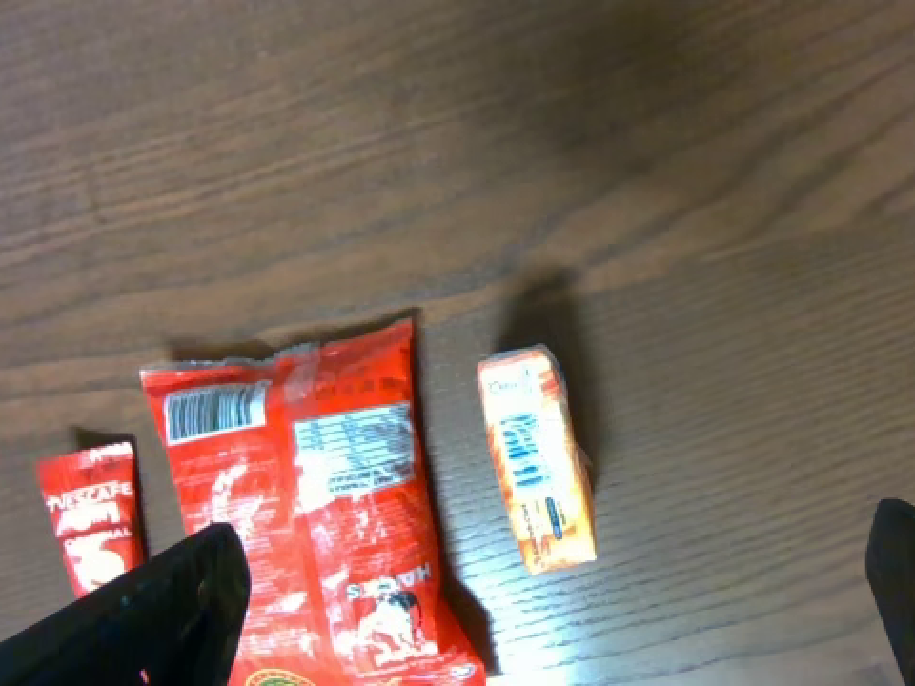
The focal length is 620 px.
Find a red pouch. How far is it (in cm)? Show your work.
Location: (86, 479)
Opposite edges: (54, 531), (136, 506)
Size in pixels = sqrt((136 - 54)^2 + (531 - 506)^2) = 86 px
Actual size: about 3.4 cm
Distance from the camera = focal length * actual size / size in pixels = 620 * 3.4 / 86 = 24.5 cm
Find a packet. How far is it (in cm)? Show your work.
Location: (532, 444)
Opposite edges: (510, 353), (565, 567)
Size in pixels = sqrt((565 - 510)^2 + (567 - 353)^2) = 221 px
Actual size: about 7.6 cm
Distance from the camera = focal length * actual size / size in pixels = 620 * 7.6 / 221 = 21.3 cm
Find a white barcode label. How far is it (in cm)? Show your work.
Location: (210, 410)
Opposite edges: (166, 420), (263, 400)
Size in pixels = sqrt((263 - 166)^2 + (420 - 400)^2) = 99 px
Actual size: about 4.0 cm
Distance from the camera = focal length * actual size / size in pixels = 620 * 4.0 / 99 = 25.1 cm
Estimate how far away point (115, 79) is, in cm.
26.5
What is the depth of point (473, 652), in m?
0.25
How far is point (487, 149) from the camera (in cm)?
26.0
